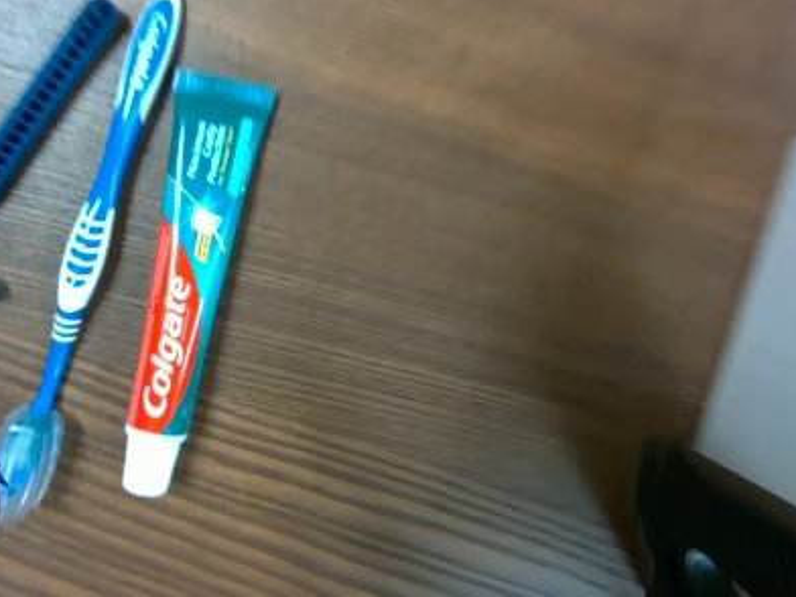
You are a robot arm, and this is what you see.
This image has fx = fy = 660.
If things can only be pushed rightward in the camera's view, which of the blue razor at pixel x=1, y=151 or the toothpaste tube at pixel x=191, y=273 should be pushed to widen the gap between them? The toothpaste tube
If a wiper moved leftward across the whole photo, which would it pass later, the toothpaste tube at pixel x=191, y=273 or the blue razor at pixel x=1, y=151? The blue razor
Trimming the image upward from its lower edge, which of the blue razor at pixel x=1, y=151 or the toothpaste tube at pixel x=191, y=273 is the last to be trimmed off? The blue razor
